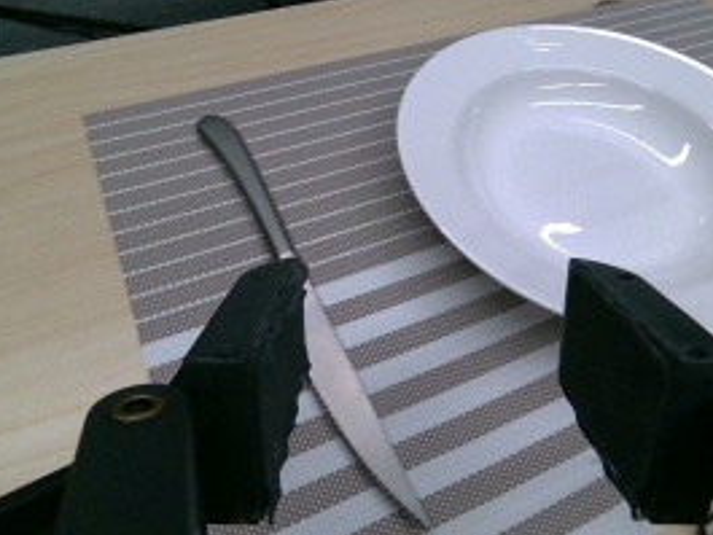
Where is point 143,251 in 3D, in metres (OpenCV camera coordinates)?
(-0.097, -0.007, 0.273)

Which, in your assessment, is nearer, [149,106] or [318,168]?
[318,168]

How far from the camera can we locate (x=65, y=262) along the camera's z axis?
26.8cm

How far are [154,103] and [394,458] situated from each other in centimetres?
23.7

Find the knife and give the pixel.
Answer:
[316, 318]

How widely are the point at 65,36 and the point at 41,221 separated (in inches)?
52.26

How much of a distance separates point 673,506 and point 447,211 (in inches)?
7.43

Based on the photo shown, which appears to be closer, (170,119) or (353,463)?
(353,463)

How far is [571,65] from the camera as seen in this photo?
33.0 centimetres

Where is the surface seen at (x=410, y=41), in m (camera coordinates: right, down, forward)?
(0.036, -0.148, 0.383)

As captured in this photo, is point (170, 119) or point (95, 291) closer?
point (95, 291)

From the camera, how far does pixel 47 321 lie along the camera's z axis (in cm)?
25.0

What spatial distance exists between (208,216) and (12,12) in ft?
4.767

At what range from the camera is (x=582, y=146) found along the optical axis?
31.9cm

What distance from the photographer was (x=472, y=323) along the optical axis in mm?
259

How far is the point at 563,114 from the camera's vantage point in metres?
0.330

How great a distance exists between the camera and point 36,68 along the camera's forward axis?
0.346 metres

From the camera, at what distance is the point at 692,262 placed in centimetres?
26.9
